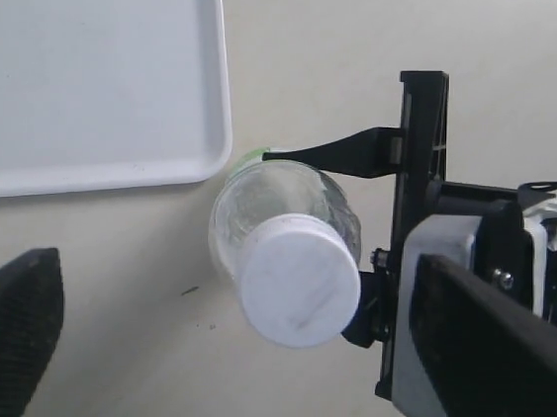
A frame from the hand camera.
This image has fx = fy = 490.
> For the shortest reach from an image edge to the white tray at (76, 66), should the arm enter from the right or left edge?
1: right 2: left
2
> With sorted(objs, key=lambda o: -o.x), would the white tray at (76, 66) appear before or after a detection at the image's centre column?
1: before 2: after
2
